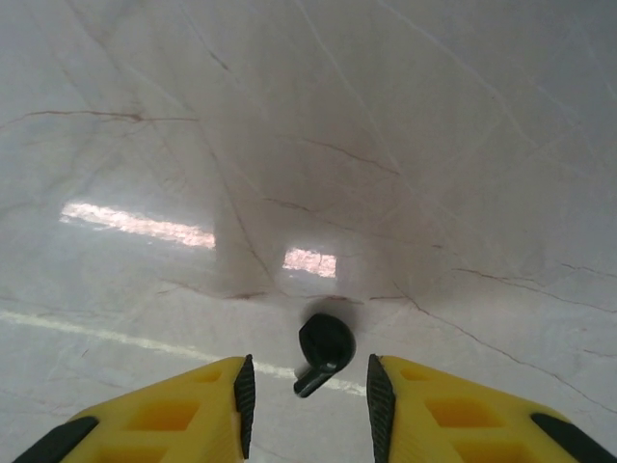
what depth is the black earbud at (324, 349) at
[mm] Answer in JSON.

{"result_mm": 104}

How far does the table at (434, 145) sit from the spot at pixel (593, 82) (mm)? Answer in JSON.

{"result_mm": 35}

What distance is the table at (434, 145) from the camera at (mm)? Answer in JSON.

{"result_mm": 87}

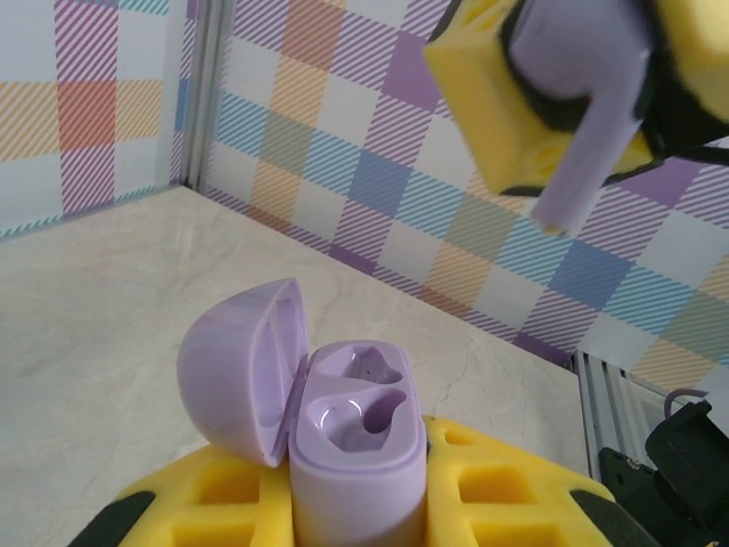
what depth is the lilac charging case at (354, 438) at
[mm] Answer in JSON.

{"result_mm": 68}

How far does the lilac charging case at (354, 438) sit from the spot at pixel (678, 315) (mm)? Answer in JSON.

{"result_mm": 743}

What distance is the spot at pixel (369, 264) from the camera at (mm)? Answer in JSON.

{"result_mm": 792}

